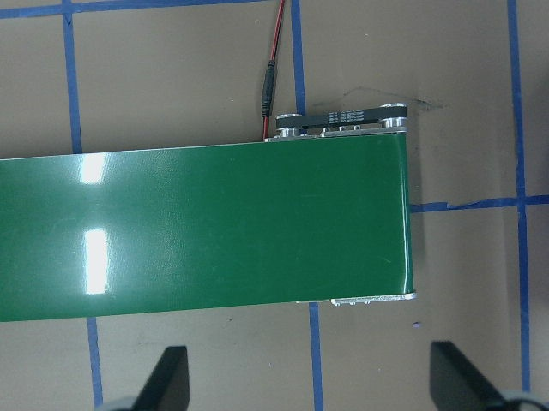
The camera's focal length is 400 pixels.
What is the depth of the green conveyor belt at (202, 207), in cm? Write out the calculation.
Physical span ≈ 15.0 cm
Opposite edges: (199, 146), (208, 307)
Apparent span = √((208 - 199)² + (307 - 146)²) = 161 px
Distance from the camera = focal length · physical span / apparent span = 400 · 15.0 / 161 = 37.3 cm
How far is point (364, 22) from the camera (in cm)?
42.7
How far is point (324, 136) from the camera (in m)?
0.366
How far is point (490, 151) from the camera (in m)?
0.437
